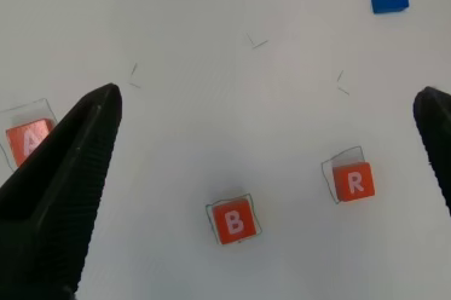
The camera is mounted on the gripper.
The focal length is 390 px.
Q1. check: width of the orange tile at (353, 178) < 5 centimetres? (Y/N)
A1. Y

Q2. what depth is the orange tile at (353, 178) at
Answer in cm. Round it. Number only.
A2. 34

